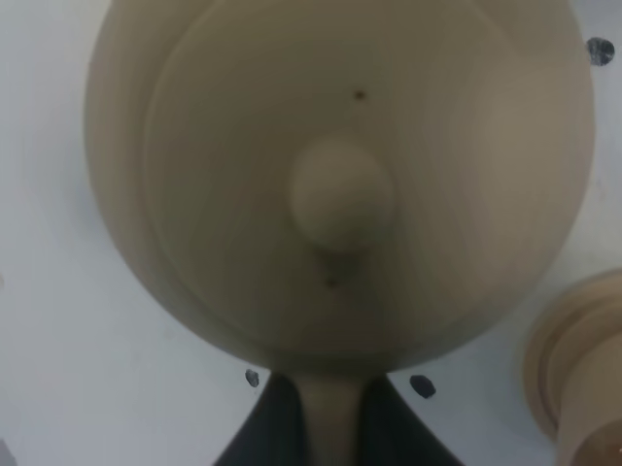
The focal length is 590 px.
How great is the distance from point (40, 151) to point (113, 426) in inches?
6.20

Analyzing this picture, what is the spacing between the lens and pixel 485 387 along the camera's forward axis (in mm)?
212

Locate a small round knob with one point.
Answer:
(341, 195)

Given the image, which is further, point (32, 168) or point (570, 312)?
point (32, 168)

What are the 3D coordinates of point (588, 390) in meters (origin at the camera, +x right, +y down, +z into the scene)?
(0.086, 0.049, 0.187)

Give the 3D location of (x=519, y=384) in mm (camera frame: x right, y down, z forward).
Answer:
(70, 51, 205)

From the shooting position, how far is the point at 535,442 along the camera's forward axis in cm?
20.9

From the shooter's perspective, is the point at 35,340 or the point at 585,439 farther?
the point at 35,340

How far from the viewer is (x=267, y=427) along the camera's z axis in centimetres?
9.5

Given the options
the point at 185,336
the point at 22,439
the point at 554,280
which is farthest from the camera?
the point at 22,439

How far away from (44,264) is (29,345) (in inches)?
2.63

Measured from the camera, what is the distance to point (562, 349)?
0.192m

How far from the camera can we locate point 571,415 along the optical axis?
192mm

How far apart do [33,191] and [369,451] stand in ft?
0.843

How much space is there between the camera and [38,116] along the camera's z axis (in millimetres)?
275

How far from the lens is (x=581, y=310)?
0.185m

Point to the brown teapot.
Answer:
(224,204)

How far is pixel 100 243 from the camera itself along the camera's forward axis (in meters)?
0.284

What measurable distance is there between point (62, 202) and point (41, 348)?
105mm
